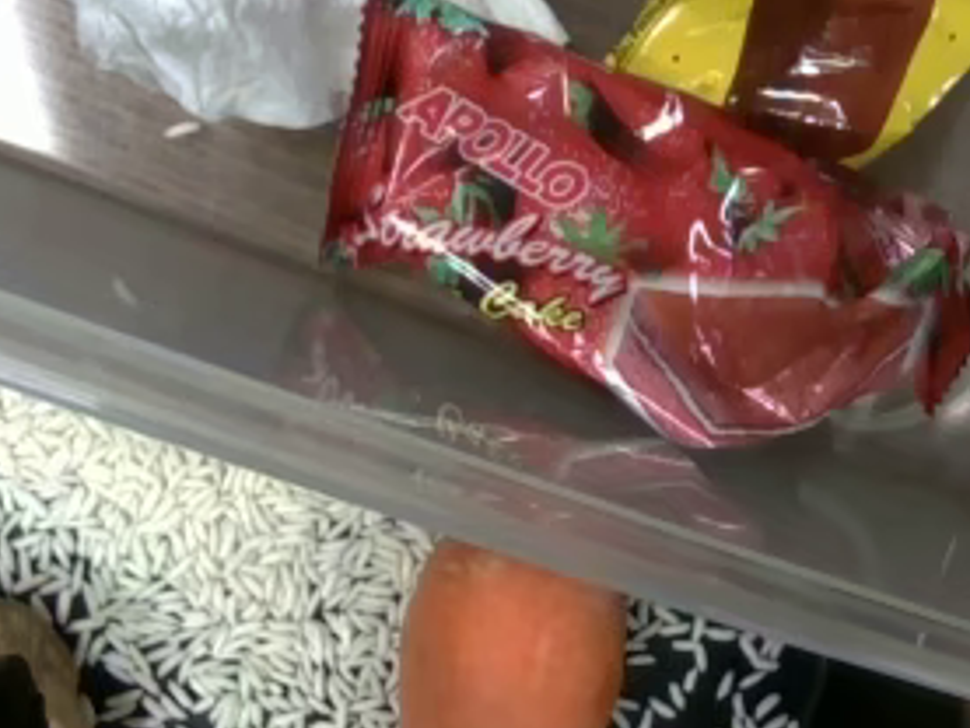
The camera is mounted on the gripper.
> With the wrist camera held in place, toward which side should the red wrapper be moved to centre it horizontally in the image?
Left.
> Does the red wrapper have a width below 2 cm? Answer yes or no.
No.
